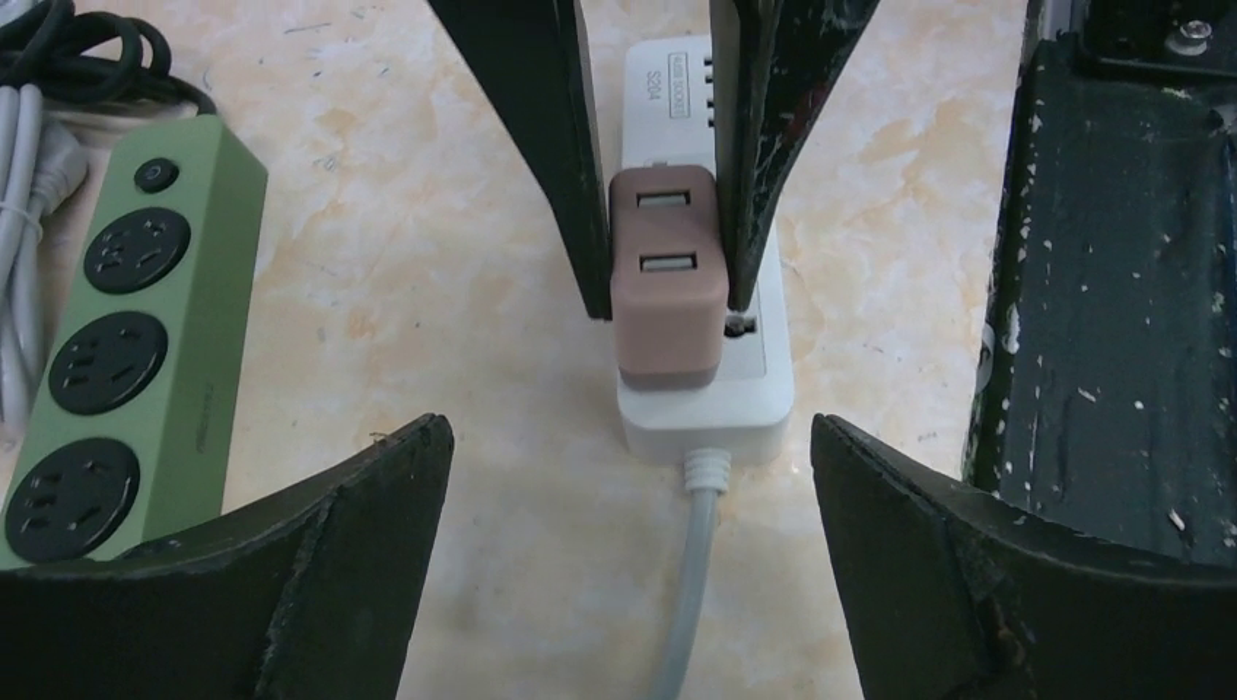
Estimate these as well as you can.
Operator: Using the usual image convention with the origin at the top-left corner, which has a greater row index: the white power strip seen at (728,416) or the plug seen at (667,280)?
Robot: The white power strip.
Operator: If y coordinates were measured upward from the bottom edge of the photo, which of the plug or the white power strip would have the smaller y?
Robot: The white power strip.
